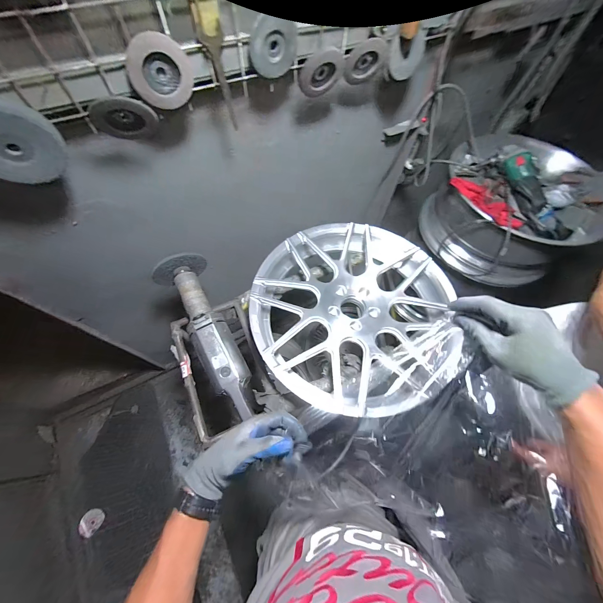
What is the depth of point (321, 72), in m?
0.509
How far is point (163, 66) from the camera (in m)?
0.398
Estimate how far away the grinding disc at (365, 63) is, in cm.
54.1
